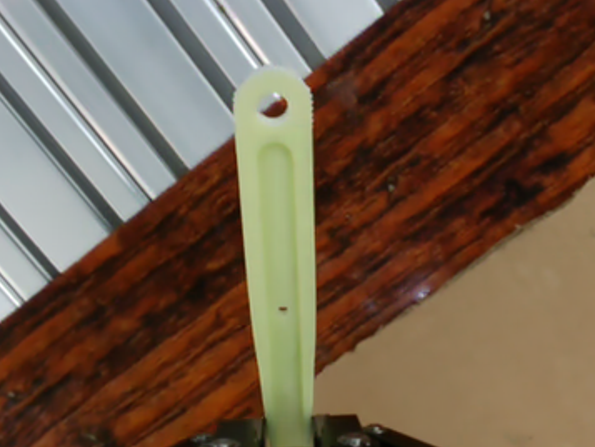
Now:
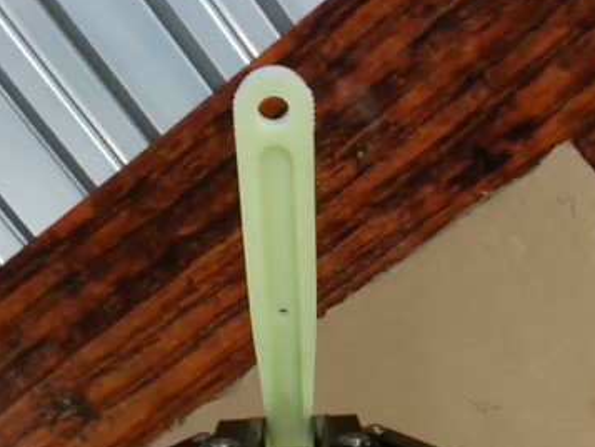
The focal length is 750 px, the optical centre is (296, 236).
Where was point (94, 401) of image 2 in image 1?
[120, 436]
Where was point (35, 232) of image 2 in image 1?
[60, 268]
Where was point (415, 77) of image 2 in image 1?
[448, 110]
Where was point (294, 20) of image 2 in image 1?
[325, 55]
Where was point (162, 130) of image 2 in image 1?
[190, 165]
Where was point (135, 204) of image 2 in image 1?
[163, 239]
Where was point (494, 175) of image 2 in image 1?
[526, 208]
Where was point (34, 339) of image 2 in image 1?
[58, 375]
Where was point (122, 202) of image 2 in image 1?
[149, 237]
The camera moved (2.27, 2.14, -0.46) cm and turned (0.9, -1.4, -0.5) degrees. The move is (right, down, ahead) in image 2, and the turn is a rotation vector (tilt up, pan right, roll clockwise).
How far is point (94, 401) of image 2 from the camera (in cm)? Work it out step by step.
Same point in image 1: (120, 436)
Lens distortion: small
With the camera's turn undone = (120, 436) rotated by (-0.9, 1.4, 0.5) degrees = (137, 446)
Parallax in y = 446 - 401 = 45 px
Pixels from centre = 446 - 236 = 210 px
Depth = (focal length × move down - pixels from centre × move ahead) / parallax = (750 × 2.14 - 210 × (-0.46)) / 45 = (1605 - (-96.6)) / 45 = 1701.6 / 45 = 37.8 cm
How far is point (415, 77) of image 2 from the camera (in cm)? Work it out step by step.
Same point in image 1: (448, 110)
Lens distortion: small
With the camera's turn undone = (448, 110) rotated by (-0.9, 1.4, 0.5) degrees = (468, 123)
Parallax in x = 468 - 415 = 53 px
Pixels from centre = 468 - 296 = 172 px
Depth = (focal length × move right - pixels from centre × move ahead) / parallax = (750 × 2.27 - 172 × (-0.46)) / 53 = (1702.5 - (-79.12)) / 53 = 1781.62 / 53 = 33.6 cm
